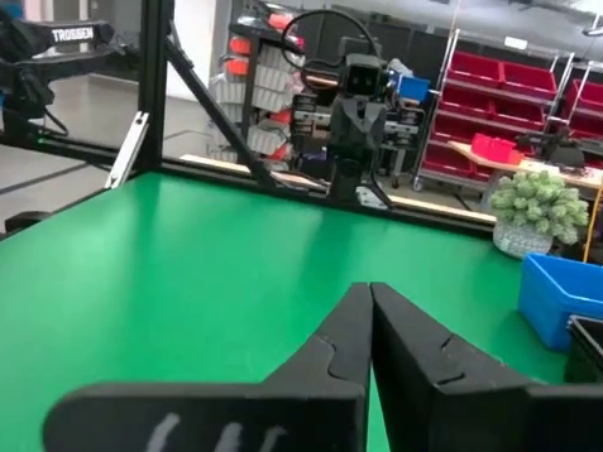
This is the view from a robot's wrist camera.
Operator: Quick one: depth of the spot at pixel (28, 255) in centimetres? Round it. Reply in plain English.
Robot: The distance between the camera and the spot at pixel (28, 255) comes out to 42 cm.
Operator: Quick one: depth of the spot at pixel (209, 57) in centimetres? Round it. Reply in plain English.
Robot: The distance between the camera and the spot at pixel (209, 57) comes out to 379 cm.
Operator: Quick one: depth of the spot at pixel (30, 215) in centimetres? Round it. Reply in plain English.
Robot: The distance between the camera and the spot at pixel (30, 215) comes out to 51 cm.
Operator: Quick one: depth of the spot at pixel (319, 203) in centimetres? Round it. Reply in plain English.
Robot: The distance between the camera and the spot at pixel (319, 203) comes out to 74 cm.
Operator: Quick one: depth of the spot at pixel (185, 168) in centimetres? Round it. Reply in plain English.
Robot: The distance between the camera and the spot at pixel (185, 168) comes out to 77 cm.
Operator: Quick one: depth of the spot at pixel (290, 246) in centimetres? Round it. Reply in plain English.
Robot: The distance between the camera and the spot at pixel (290, 246) comes out to 55 cm.
